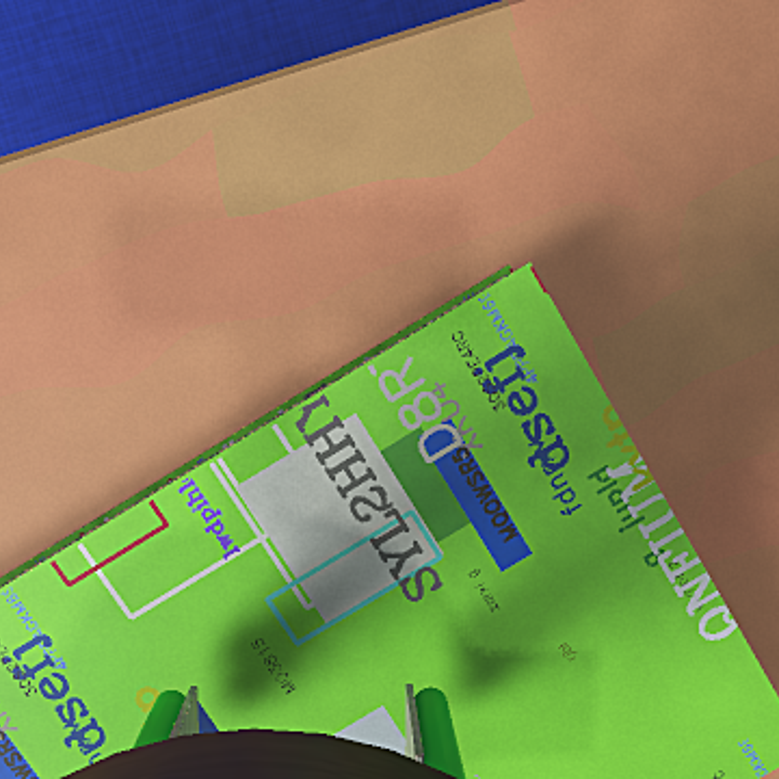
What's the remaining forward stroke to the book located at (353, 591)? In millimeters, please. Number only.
10

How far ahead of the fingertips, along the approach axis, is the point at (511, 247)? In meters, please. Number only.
0.028

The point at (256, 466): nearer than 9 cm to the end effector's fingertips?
Yes.

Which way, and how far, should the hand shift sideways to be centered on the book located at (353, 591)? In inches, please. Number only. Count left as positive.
-0.4

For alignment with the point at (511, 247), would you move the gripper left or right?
right

